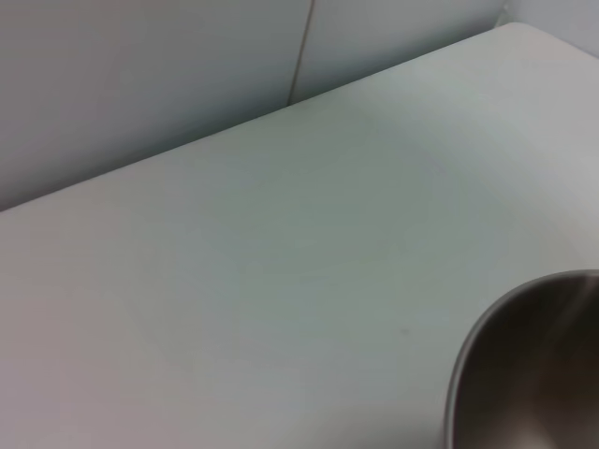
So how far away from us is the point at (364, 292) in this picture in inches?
12.9
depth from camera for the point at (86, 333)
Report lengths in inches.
10.7
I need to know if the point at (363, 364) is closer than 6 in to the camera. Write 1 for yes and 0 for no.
0
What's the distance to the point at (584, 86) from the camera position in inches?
23.2
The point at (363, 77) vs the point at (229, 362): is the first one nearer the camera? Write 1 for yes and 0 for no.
0
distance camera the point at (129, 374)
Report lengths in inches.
10.3
